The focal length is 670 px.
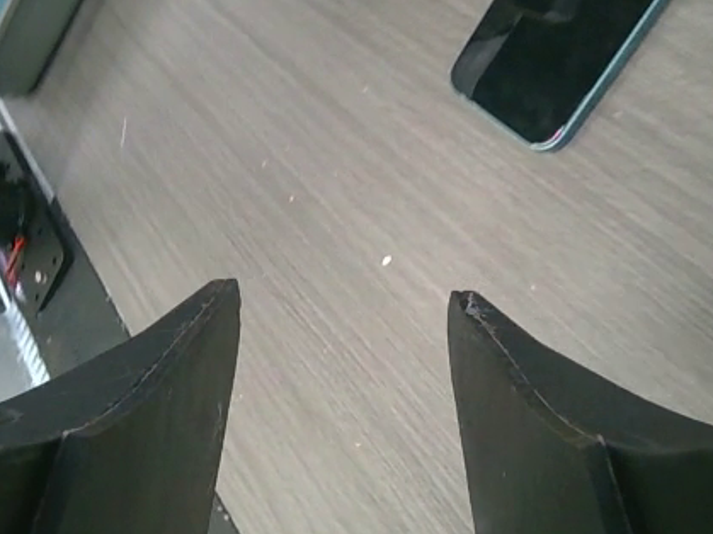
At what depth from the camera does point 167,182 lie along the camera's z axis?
474 millimetres

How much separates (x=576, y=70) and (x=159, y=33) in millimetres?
337

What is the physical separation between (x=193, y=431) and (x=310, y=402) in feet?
0.883

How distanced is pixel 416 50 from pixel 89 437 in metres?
0.309

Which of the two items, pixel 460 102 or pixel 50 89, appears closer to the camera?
pixel 460 102

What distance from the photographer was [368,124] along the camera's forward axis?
359 mm

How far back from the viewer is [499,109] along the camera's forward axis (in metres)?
0.302

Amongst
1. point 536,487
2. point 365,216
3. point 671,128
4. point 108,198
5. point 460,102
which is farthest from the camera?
point 108,198

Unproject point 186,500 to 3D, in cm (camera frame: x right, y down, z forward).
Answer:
(-2.7, 3.7, 10.8)

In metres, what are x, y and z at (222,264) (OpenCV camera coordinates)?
(-0.087, -0.002, 0.430)

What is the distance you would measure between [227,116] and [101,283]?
0.180 m

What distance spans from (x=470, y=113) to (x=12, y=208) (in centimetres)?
44.0

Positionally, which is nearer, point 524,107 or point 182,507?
point 182,507

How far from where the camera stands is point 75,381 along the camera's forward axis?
0.296ft

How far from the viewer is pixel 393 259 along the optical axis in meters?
0.344

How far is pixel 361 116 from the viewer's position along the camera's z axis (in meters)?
0.362

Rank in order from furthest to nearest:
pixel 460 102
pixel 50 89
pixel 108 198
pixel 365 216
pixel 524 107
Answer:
pixel 50 89
pixel 108 198
pixel 365 216
pixel 460 102
pixel 524 107

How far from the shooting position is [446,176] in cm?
32.6

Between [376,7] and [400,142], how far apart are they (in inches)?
3.16

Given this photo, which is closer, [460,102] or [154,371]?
[154,371]

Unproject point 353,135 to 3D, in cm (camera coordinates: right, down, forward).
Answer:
(-0.2, -7.3, 36.6)

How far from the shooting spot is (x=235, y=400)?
41.3 centimetres

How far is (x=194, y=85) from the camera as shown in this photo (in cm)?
46.1
